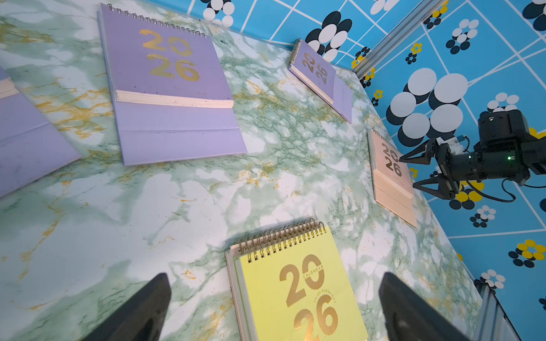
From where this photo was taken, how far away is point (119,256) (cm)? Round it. 19 cm
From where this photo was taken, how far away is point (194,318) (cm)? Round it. 21 cm
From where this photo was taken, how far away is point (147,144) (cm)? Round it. 24 cm
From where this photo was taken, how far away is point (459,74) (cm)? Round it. 61 cm
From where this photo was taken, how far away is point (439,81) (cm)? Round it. 65 cm
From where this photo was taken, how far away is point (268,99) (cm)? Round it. 41 cm
